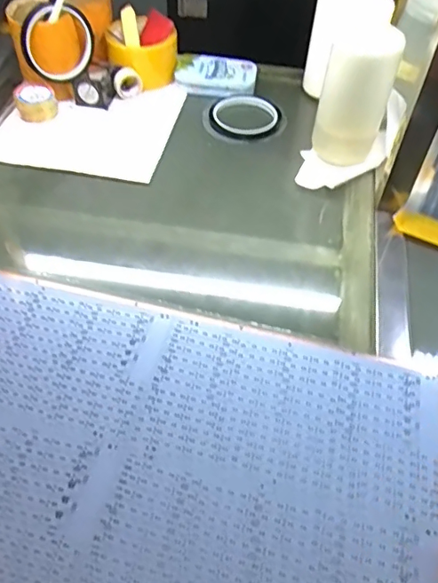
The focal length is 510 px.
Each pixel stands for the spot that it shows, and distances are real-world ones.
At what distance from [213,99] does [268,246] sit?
258 mm

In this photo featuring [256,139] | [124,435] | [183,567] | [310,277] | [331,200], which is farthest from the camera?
[256,139]

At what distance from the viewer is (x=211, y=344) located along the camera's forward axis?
0.45m

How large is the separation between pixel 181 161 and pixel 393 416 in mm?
372

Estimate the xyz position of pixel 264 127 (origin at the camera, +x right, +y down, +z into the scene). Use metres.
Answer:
(0.058, -0.209, 0.660)

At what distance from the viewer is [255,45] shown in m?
1.80

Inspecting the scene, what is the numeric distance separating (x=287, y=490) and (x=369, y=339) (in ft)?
0.52

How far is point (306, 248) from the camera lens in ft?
1.76

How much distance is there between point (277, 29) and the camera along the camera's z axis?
5.874 feet

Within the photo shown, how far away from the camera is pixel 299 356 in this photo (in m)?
0.45

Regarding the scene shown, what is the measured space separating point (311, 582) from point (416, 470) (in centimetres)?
11.7

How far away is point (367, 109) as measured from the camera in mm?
565

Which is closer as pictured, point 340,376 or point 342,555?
point 342,555

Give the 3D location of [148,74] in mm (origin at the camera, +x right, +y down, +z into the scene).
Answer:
(-93, -287, 684)

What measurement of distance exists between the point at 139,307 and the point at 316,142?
1.003 ft

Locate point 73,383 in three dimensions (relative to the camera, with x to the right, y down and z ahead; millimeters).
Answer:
(-120, 76, 419)

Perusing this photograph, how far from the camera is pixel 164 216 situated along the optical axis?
0.59 m

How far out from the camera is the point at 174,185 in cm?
59.9

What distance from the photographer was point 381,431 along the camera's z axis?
0.40 meters

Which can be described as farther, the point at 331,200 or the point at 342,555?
the point at 331,200

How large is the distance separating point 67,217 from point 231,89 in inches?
11.47

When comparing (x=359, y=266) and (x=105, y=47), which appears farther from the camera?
(x=105, y=47)

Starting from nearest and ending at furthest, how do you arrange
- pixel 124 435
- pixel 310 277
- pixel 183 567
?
pixel 183 567
pixel 124 435
pixel 310 277
